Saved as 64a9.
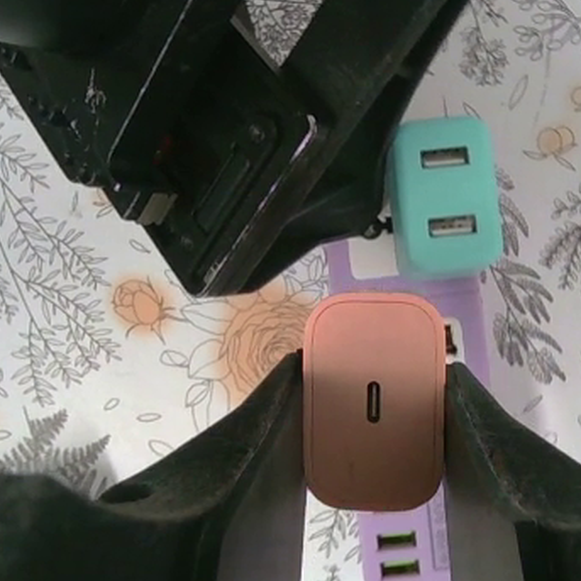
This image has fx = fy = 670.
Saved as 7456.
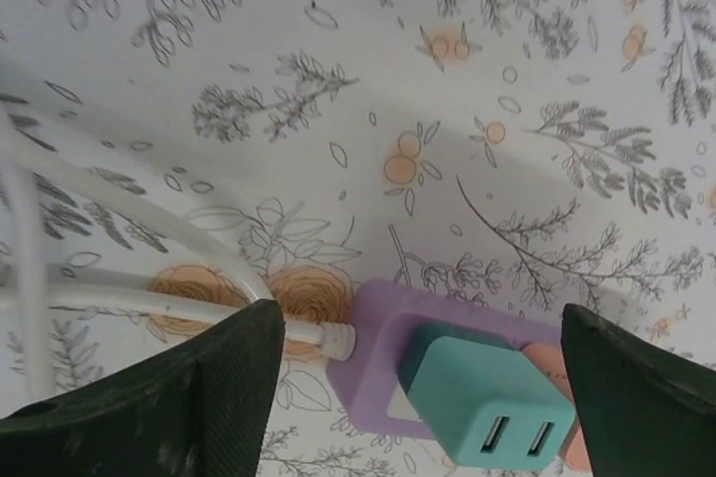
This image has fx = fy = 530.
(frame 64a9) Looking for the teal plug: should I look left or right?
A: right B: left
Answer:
A
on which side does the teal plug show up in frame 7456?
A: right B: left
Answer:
A
